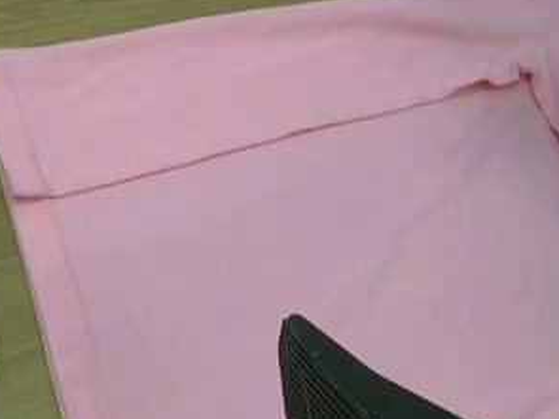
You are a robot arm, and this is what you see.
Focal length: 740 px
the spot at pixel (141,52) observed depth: 19.7 inches
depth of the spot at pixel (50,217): 16.6 inches
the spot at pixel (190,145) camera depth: 18.7 inches
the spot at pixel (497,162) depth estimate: 21.2 inches
